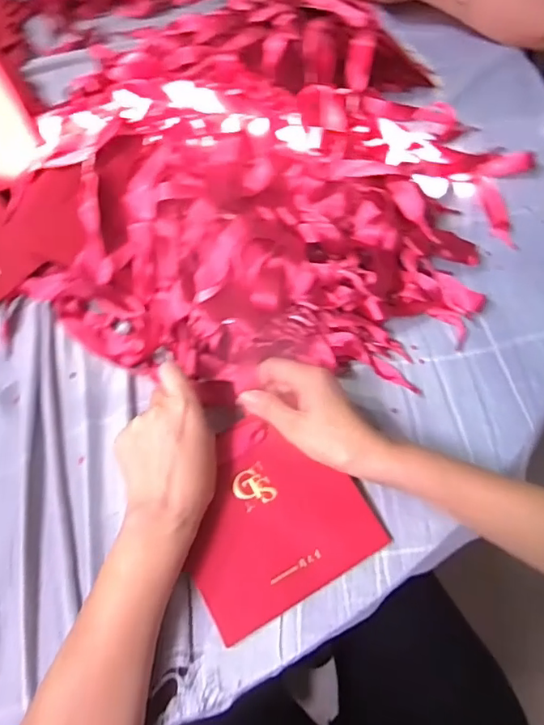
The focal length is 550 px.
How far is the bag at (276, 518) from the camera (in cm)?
41.6
